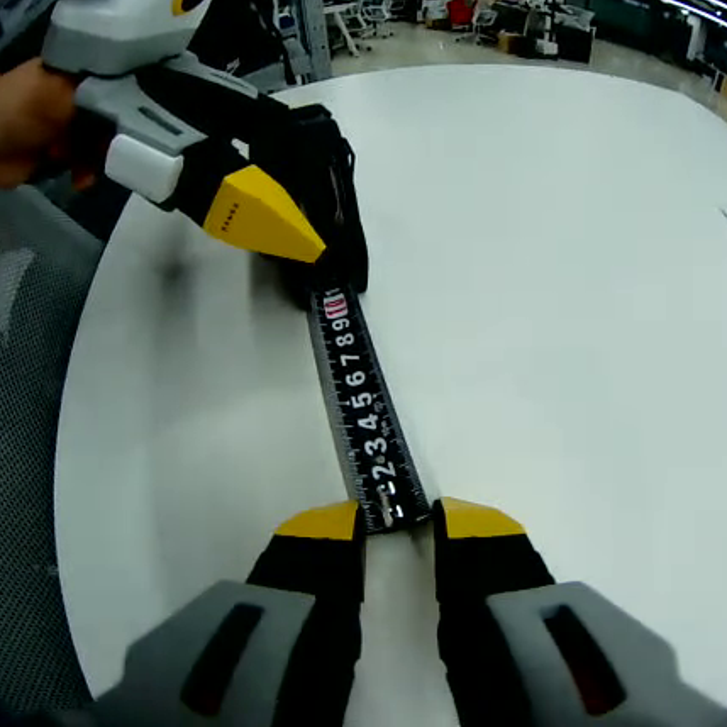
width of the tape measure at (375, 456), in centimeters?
roughly 2.4 centimeters
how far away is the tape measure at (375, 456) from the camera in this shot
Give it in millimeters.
roughly 122 millimeters
